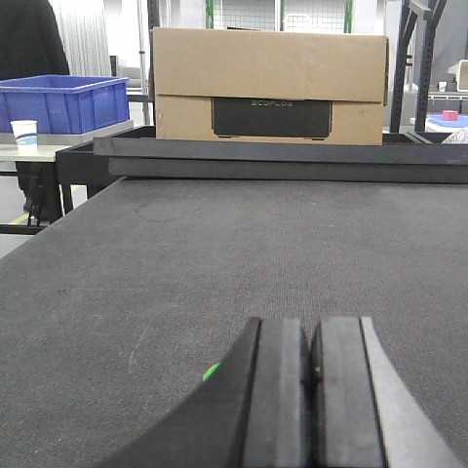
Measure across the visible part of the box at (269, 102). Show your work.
Real size ≈ 21.1 cm
Opposite edges: (268, 142), (271, 32)
Apparent size = √((271 - 268)² + (142 - 32)²) = 110 px
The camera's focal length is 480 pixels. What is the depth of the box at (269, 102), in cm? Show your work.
Depth = focal length · real size / apparent size = 480 · 21.1 / 110 = 92.1 cm
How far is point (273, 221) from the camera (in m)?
0.723
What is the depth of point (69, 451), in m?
0.312
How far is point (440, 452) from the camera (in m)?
0.073
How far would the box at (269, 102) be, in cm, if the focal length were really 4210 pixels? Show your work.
Depth = focal length · real size / apparent size = 4210 · 21.1 / 110 = 807.6 cm
